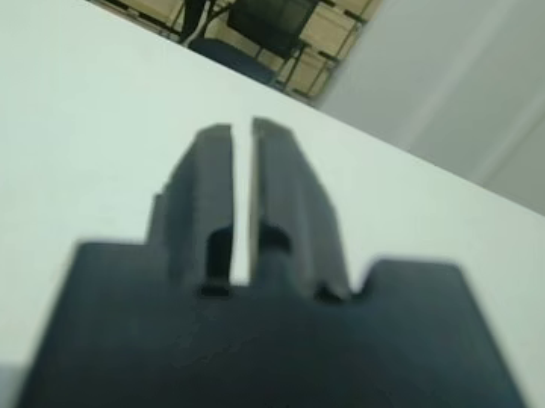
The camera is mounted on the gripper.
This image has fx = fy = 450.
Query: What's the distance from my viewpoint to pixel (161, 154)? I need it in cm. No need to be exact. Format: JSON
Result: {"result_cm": 32}
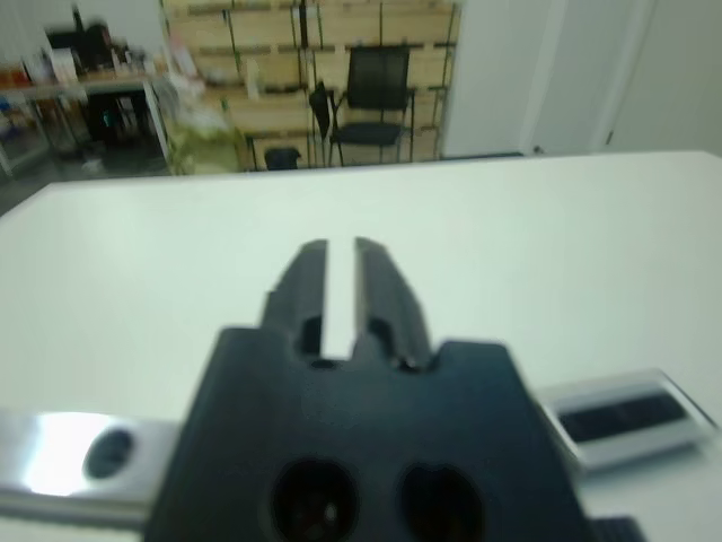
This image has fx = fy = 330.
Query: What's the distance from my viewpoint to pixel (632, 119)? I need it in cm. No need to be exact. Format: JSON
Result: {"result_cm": 235}
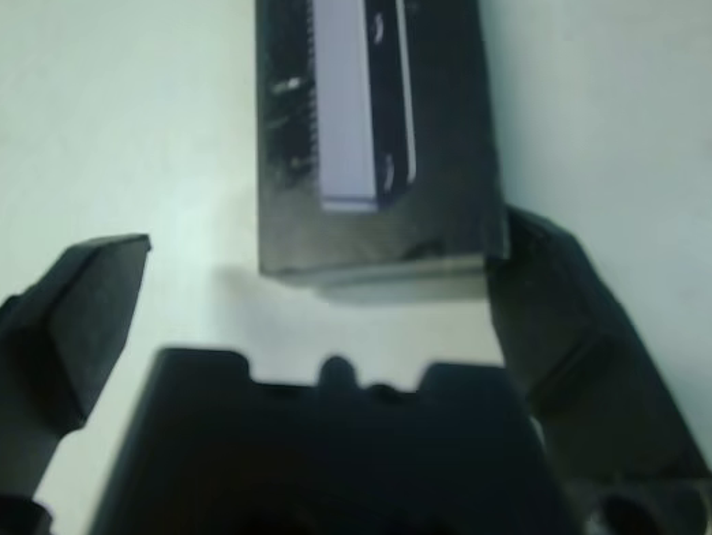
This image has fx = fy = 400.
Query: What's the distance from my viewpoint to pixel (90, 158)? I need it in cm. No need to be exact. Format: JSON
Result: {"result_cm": 11}
